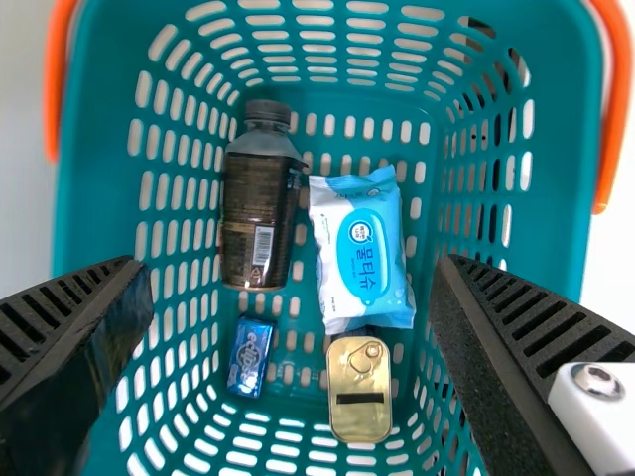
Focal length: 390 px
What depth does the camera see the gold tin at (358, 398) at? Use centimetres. 35.0 cm.
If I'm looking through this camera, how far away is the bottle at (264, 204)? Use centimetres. 32.2 cm.
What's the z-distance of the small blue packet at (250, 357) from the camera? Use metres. 0.382 m.
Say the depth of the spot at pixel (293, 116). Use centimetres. 38.4 cm.
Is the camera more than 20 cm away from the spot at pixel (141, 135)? Yes.
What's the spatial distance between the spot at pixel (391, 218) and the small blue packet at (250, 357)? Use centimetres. 19.4 cm.
